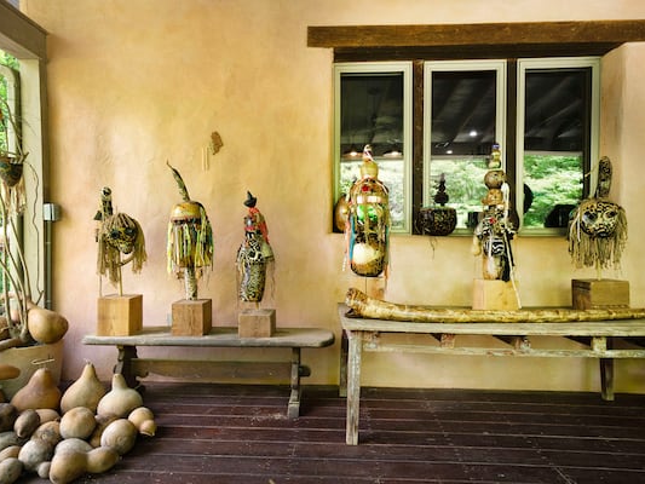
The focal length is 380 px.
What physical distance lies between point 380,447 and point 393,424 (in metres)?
0.31

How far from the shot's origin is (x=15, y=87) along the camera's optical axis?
296 cm

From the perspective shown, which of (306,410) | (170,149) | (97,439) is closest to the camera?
(97,439)

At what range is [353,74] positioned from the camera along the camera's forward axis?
3214 millimetres

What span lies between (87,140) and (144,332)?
1635 mm

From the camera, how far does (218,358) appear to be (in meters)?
3.04

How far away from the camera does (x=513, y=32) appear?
295 cm

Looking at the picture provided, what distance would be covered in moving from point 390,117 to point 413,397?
2.20 meters

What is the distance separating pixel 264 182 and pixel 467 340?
202 cm

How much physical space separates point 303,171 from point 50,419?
227 centimetres

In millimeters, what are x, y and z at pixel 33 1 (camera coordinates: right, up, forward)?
(-2320, 1926, 3033)

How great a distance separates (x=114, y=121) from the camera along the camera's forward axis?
3.07 m

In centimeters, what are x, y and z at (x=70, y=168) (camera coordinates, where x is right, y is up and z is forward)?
(-204, 59, 307)

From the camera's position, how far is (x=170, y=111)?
306cm

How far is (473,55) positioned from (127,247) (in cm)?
304

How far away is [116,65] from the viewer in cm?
305

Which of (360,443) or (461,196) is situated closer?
(360,443)

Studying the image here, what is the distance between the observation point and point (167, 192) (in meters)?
3.07

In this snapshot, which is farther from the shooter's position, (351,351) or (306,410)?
(306,410)

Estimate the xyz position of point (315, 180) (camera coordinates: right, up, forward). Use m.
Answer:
(-0.06, 0.48, 3.04)

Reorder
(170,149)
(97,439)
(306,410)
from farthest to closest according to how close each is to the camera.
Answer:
1. (170,149)
2. (306,410)
3. (97,439)

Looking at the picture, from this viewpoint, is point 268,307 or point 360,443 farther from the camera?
point 268,307

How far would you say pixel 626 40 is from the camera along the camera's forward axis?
114 inches
